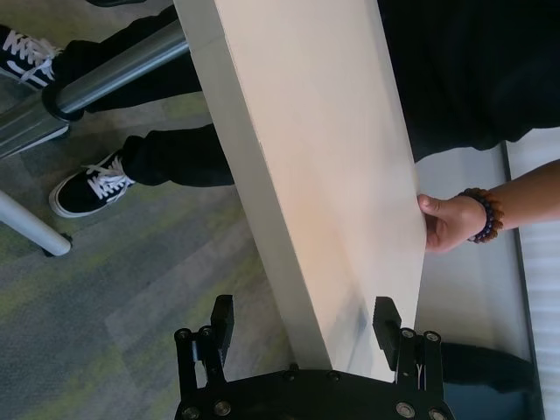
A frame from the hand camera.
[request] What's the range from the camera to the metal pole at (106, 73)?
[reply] 374 millimetres
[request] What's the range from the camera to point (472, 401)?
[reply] 1409 millimetres
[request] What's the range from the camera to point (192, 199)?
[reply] 1250 millimetres
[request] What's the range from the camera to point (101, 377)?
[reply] 851 millimetres
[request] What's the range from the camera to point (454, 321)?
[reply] 1488 millimetres
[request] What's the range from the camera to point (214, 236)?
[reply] 1324 millimetres
